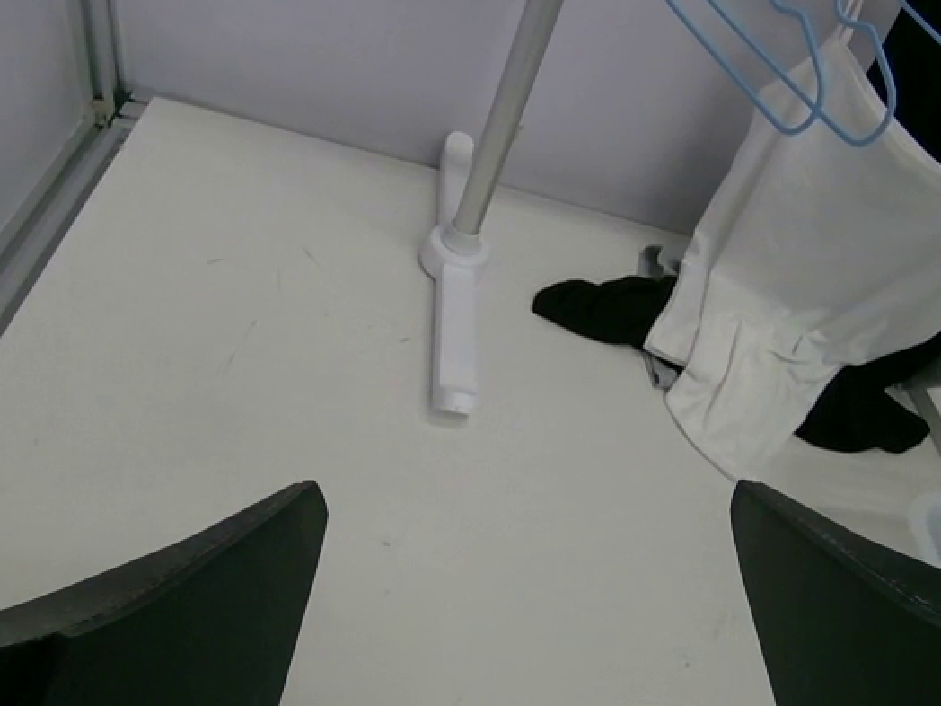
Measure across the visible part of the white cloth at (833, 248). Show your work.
True span: about 24.0 cm
Endpoints: (739, 153), (923, 339)
Apparent span = sqrt((923 - 739)^2 + (339 - 153)^2) = 262 px
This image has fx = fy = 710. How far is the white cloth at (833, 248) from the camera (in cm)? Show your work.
Depth = focal length * true span / apparent span = 710 * 24.0 / 262 = 65.0 cm
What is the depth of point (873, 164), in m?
0.590
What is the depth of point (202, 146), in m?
0.641
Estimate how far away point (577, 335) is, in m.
0.639
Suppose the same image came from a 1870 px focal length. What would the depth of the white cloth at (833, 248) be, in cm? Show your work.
Depth = focal length * true span / apparent span = 1870 * 24.0 / 262 = 171.3 cm
